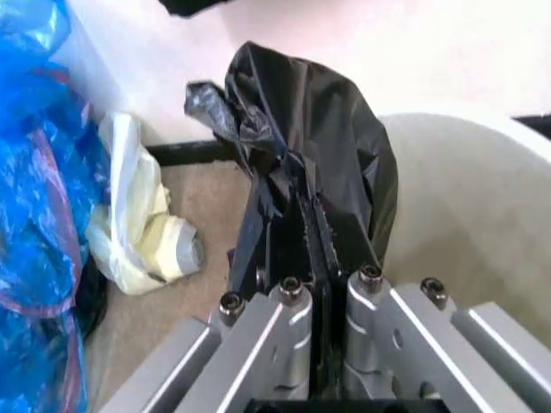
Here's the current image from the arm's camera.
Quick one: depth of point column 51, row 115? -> 509 mm
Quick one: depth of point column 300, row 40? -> 441 mm
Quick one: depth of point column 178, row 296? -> 566 mm
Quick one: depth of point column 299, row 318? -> 85 mm
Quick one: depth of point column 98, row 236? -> 550 mm
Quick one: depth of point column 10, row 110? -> 450 mm
